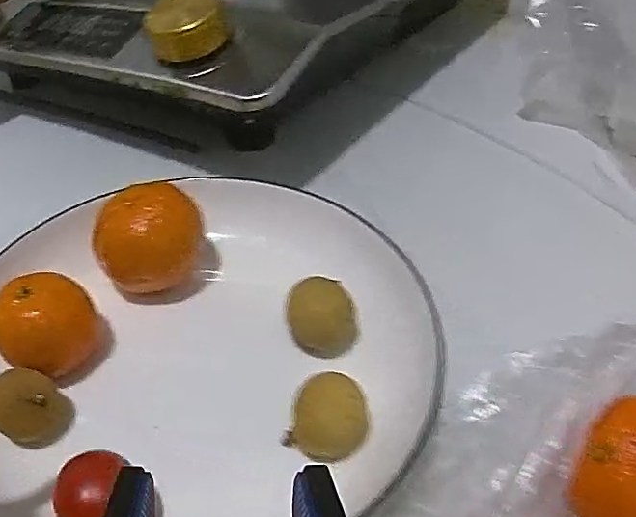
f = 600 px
the spot at pixel (13, 323) observed depth (cm): 18
camera proximity the spot at pixel (390, 367) vs the spot at pixel (305, 182): spot at pixel (390, 367)
more distant of the spot at pixel (592, 170) / the spot at pixel (385, 407): spot at pixel (592, 170)
deeper object, the spot at pixel (540, 222) vs the spot at pixel (74, 334): spot at pixel (540, 222)
true distance the spot at pixel (540, 222) to the spot at pixel (385, 407) (cm): 16
